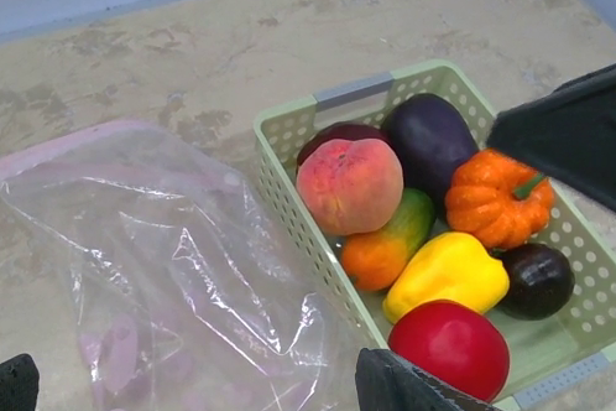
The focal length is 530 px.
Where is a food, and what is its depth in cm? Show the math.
Pixel: (445, 337)
Edges: (405, 315), (507, 374)
Apparent span = sqrt((507 - 405)^2 + (374 - 315)^2) = 118 px
Physical span ≈ 7.6 cm
Distance from the camera = focal length * physical span / apparent span = 530 * 7.6 / 118 = 34.1 cm
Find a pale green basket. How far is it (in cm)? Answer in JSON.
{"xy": [565, 346], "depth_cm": 45.9}
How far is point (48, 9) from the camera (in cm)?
60.6
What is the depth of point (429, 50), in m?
0.617
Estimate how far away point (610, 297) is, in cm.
41.7
